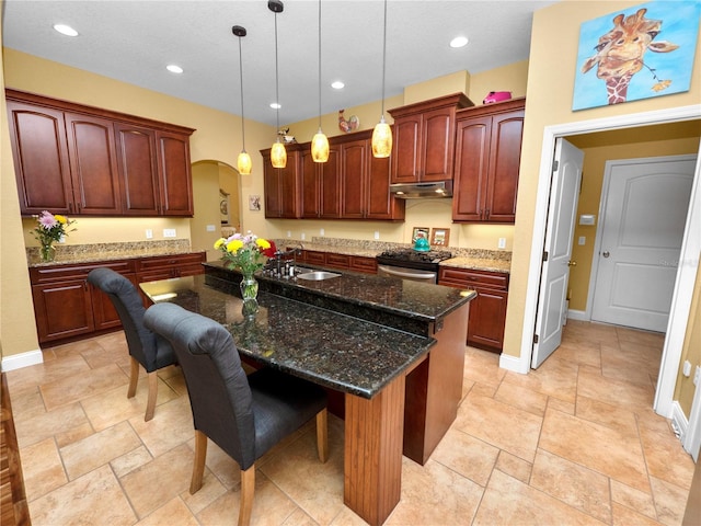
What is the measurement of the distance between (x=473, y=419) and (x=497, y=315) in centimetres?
120

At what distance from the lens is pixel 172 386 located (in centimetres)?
254

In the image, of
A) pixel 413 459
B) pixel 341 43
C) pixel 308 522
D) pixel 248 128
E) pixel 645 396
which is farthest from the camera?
pixel 248 128

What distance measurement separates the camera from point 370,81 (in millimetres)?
3797

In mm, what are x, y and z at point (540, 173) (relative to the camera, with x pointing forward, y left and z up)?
(2592, -1628, 765)

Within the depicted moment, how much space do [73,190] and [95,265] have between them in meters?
0.88

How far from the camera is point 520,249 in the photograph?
275cm

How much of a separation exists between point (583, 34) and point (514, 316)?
2313 mm

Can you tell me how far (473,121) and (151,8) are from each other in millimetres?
3088

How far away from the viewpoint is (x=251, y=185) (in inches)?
218

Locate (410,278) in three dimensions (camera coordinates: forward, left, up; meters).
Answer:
(3.48, -0.69, -0.18)

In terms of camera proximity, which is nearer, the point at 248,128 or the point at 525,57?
the point at 525,57

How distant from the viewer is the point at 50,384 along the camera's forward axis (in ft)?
8.34

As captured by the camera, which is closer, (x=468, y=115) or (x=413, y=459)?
(x=413, y=459)

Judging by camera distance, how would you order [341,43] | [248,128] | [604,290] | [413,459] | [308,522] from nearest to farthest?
[308,522]
[413,459]
[341,43]
[604,290]
[248,128]

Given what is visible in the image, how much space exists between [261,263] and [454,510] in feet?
5.75

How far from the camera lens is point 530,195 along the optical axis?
2.66m

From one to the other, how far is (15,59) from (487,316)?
18.2 ft

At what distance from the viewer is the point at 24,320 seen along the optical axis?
2.81 meters

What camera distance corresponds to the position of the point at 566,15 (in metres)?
2.37

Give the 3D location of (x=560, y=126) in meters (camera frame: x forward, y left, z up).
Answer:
(2.46, -1.70, 1.11)

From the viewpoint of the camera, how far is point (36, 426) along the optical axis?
6.69ft

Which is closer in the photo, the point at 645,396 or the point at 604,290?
the point at 645,396
